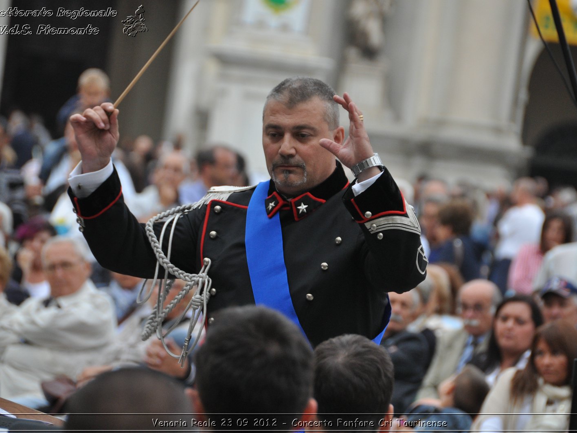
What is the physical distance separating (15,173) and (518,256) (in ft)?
17.8

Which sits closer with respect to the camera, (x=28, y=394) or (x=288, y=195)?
(x=288, y=195)

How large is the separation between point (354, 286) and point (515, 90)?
2444 centimetres

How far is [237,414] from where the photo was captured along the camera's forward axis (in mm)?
3622

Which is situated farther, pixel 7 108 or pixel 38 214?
pixel 7 108

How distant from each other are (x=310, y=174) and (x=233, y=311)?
5.90 ft

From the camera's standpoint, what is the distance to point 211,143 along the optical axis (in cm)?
1927

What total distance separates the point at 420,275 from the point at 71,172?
1241 millimetres

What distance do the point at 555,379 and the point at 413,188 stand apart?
618 inches

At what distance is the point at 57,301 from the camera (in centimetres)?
989

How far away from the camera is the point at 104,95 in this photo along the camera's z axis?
14050 millimetres

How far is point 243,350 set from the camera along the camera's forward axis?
3.60 m

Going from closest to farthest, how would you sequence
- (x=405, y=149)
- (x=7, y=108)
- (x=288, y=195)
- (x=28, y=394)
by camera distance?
(x=288, y=195) < (x=28, y=394) < (x=405, y=149) < (x=7, y=108)

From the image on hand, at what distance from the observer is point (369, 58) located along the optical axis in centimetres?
2830

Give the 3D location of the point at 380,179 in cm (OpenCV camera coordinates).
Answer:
(27, -11, 501)

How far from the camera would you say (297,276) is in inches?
215

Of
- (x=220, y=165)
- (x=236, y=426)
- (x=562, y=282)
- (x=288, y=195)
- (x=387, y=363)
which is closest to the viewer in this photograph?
(x=236, y=426)

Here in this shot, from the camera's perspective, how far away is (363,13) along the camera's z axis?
2763 centimetres

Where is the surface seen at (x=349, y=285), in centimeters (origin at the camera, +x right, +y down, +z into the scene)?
(19, 22, 542)

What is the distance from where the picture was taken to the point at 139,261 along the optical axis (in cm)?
574

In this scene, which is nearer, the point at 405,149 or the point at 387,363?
the point at 387,363

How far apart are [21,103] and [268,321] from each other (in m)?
32.1

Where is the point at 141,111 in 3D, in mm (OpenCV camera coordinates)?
(-2995, -2138, 34678)
